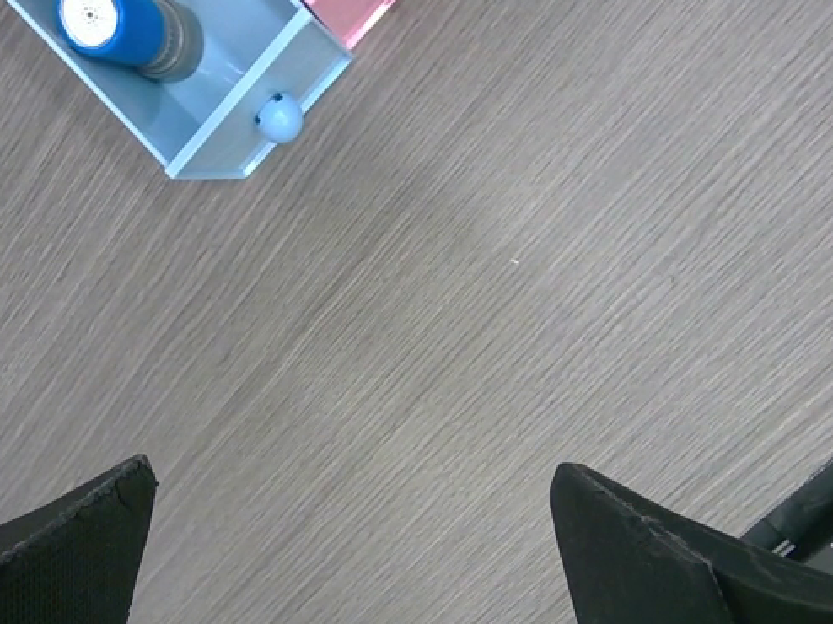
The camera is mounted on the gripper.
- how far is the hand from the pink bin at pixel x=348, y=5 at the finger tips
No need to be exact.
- About 19 cm
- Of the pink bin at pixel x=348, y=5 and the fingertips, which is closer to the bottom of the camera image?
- The fingertips
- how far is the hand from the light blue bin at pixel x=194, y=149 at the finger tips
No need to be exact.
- About 15 cm
